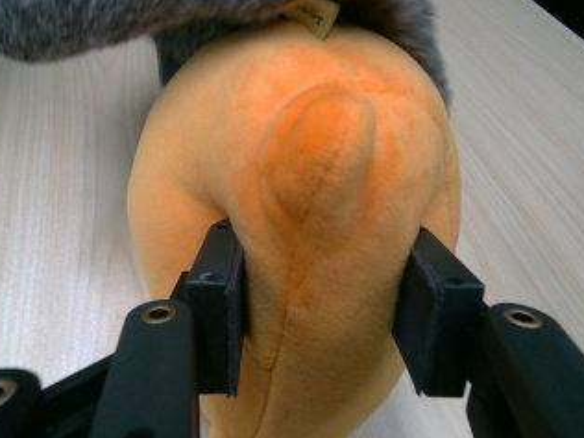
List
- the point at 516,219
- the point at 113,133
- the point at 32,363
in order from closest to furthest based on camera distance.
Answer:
the point at 32,363, the point at 113,133, the point at 516,219

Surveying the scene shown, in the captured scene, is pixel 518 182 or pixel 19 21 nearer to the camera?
pixel 19 21

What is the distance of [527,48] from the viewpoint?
1.451 ft

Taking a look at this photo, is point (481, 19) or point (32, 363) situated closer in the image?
point (32, 363)

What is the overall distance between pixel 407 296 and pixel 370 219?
0.74 inches

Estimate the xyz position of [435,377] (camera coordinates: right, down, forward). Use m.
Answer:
(0.027, 0.030, 0.076)

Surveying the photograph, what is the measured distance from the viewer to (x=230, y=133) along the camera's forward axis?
83 millimetres

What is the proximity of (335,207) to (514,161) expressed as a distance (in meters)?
0.280

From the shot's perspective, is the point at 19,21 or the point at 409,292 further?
the point at 19,21

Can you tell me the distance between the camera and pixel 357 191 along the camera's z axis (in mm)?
76

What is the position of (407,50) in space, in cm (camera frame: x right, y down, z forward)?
(3.0, -4.4, 10.6)

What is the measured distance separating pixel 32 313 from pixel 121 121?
0.128 m

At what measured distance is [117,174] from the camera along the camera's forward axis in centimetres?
21.6

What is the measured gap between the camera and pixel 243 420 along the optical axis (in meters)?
0.093

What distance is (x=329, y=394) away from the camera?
0.292 feet

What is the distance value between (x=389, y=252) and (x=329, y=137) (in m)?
0.027

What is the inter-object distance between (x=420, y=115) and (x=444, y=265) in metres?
0.031

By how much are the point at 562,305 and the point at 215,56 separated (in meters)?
0.230

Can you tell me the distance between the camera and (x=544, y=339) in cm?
6.3

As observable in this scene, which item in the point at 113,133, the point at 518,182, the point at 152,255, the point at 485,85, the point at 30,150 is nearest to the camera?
the point at 152,255

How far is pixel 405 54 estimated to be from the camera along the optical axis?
0.327 ft

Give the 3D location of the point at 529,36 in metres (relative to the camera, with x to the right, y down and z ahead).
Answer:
(0.270, -0.209, 0.466)

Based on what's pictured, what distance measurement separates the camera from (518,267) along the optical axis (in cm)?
23.8
